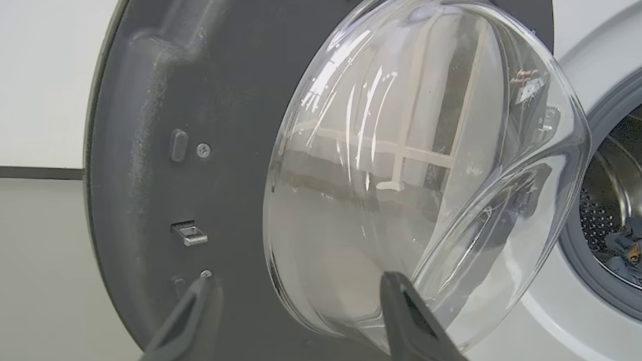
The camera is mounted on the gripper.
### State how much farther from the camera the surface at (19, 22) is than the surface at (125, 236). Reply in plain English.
The surface at (19, 22) sits 98 centimetres further back.

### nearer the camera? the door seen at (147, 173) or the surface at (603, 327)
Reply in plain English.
That's the door seen at (147, 173).

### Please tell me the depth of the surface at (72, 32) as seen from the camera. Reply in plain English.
Depth: 118 centimetres.

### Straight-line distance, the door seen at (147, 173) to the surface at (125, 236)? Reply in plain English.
3 centimetres

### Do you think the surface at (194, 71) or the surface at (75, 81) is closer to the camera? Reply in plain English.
The surface at (194, 71) is closer.

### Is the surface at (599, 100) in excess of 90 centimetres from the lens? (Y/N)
N

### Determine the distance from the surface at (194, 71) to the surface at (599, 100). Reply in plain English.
That's roughly 46 centimetres.

